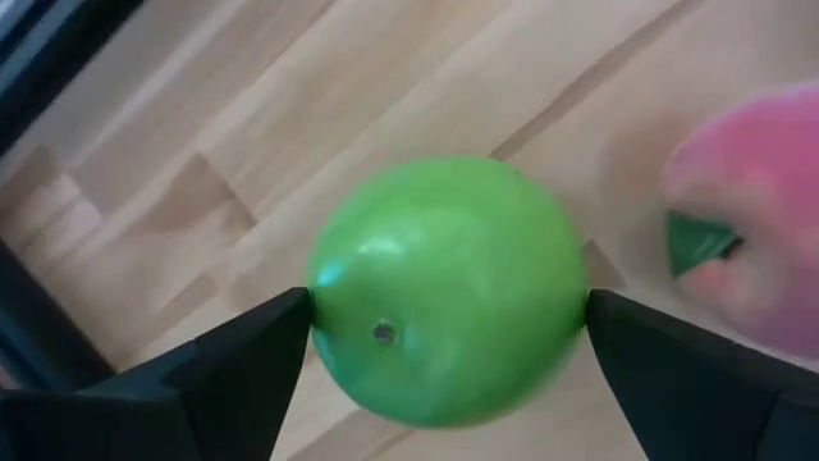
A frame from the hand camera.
If my eyes are on the pink peach and I'm where the camera is, should I glance left or right to spot the green apple? -> left
From the camera's view, does the pink peach add to the count of things on the gripper's left side? -> no
